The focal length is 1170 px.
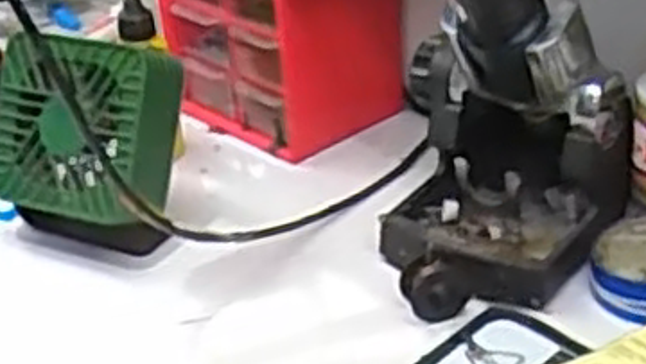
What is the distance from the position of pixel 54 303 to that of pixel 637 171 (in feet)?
1.040

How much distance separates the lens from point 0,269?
25.29 inches

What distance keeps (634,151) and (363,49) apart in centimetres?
18.8

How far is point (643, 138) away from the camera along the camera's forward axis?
0.588 metres

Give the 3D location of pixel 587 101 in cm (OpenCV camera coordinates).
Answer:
(12.9, -3.9, 57.0)

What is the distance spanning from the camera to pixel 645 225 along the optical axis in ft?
1.927

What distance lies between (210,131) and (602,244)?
27.9cm

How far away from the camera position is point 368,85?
0.725 meters

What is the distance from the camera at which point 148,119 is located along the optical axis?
64.3 centimetres

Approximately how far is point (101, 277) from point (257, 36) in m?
0.172

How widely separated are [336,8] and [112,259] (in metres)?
0.195

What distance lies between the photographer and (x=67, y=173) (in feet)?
2.101

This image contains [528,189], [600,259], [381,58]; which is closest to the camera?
[600,259]

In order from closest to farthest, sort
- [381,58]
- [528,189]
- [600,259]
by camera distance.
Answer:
[600,259]
[528,189]
[381,58]

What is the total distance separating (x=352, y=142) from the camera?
0.738 meters

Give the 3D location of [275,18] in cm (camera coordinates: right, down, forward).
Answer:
(-2.8, -9.5, 68.3)

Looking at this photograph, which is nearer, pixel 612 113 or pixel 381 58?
pixel 612 113

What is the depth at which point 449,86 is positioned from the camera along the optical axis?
0.619 meters

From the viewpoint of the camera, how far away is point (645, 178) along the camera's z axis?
23.14 inches

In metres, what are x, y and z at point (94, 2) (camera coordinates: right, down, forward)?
(-0.184, -0.144, 0.952)

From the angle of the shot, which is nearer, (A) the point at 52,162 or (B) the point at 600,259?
(B) the point at 600,259

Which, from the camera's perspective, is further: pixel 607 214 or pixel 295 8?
pixel 295 8

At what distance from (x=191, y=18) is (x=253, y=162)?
0.102 m
